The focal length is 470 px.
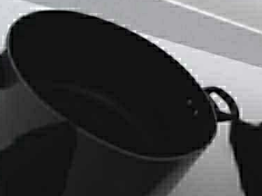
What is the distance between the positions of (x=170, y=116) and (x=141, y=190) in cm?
21.1

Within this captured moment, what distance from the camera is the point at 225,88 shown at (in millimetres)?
972

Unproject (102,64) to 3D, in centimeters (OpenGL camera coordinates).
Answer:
(-4.2, 5.0, -69.5)

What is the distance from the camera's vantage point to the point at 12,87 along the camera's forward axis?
49.0cm

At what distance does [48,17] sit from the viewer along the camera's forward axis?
619 millimetres

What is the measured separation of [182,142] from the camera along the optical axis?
0.666 metres

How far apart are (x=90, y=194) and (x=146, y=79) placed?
25.5 centimetres

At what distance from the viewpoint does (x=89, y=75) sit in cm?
70.0

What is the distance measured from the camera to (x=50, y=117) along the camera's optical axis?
1.538 ft

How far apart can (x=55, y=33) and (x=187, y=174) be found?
275mm

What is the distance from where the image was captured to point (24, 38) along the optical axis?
1.973ft

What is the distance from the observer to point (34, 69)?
0.647 metres

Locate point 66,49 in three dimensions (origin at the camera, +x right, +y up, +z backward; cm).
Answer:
(-9.0, 6.9, -66.3)

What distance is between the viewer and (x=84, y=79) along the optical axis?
702mm

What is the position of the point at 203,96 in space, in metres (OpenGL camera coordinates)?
(0.103, 0.002, -0.658)
